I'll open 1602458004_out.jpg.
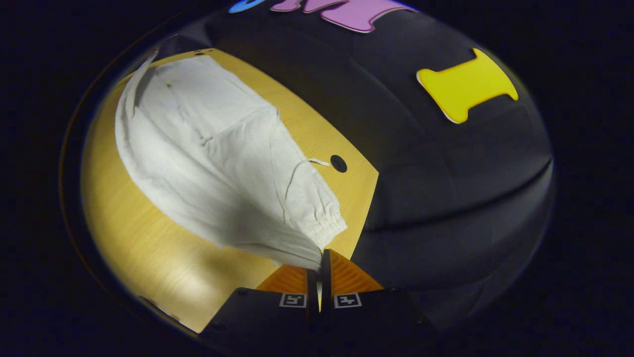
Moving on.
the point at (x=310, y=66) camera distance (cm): 30.4
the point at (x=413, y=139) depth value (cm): 32.4
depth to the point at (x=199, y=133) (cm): 19.6
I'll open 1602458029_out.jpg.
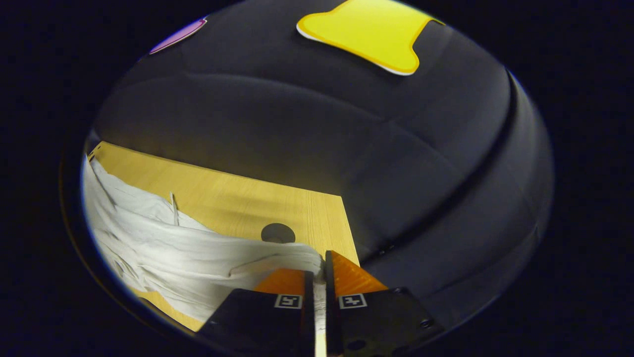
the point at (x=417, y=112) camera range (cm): 18.7
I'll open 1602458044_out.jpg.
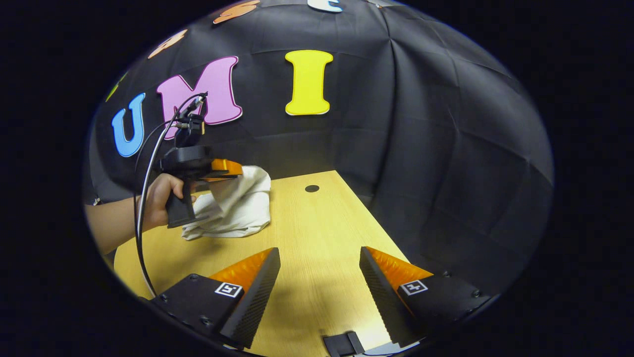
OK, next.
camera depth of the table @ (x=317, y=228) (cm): 40.7
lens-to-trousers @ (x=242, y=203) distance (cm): 44.4
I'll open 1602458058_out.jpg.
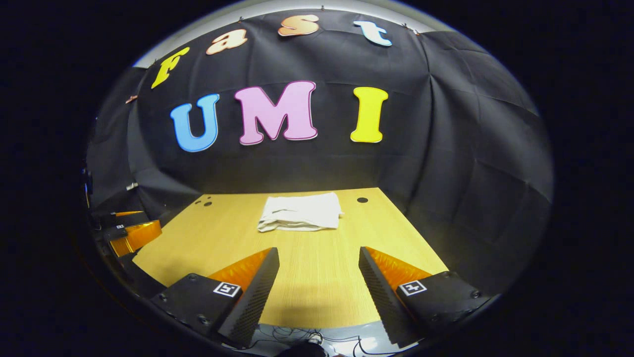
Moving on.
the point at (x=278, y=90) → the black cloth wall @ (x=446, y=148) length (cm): 85.8
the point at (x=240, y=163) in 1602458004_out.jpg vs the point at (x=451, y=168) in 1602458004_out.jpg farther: point at (x=451, y=168) in 1602458004_out.jpg
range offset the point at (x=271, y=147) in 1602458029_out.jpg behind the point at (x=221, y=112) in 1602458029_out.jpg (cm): 6.4
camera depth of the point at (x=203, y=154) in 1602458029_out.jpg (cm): 25.0
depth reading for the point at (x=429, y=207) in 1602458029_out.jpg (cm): 33.8
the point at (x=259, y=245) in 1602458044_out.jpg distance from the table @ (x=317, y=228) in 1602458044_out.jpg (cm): 16.2
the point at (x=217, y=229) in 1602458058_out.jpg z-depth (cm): 54.5
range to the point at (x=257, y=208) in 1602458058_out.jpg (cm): 71.7
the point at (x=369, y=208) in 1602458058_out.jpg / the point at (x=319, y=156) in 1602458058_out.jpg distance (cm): 36.3
